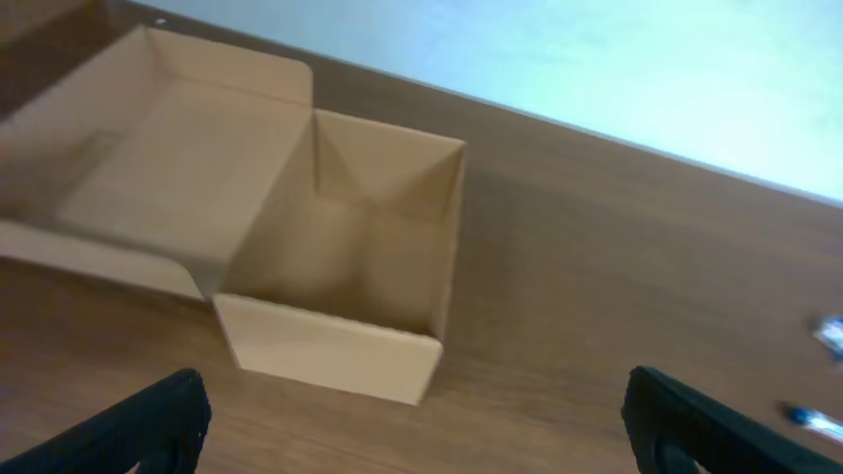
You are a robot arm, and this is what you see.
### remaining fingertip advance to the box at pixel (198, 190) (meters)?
About 0.197 meters along the axis.

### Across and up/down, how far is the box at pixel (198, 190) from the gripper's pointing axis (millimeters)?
The gripper should go 149 millimeters left and 24 millimeters down.

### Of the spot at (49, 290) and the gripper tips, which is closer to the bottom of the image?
The gripper tips are closer to the bottom edge than the spot at (49, 290).

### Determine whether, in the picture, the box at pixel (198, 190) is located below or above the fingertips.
In the picture, the box at pixel (198, 190) is above the fingertips.

